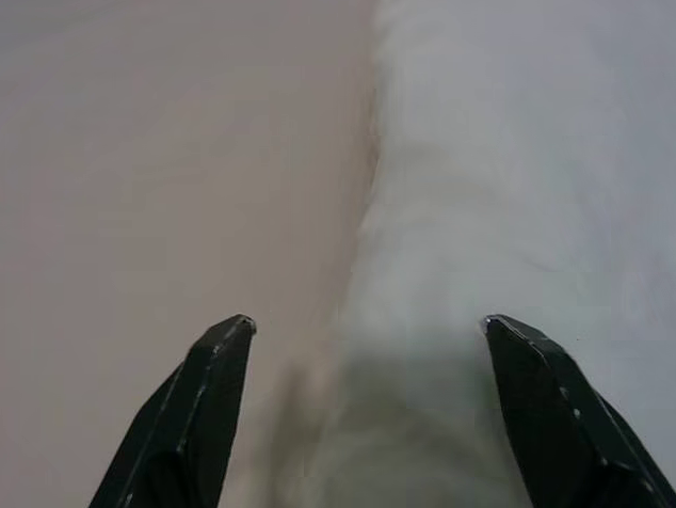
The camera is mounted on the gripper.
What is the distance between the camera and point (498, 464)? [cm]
around 9.5 centimeters

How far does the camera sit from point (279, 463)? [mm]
around 171 millimeters

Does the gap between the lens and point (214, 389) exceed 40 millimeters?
yes

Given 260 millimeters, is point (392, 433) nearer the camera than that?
yes

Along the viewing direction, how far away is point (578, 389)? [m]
around 0.076 meters

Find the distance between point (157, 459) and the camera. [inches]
around 2.6 inches

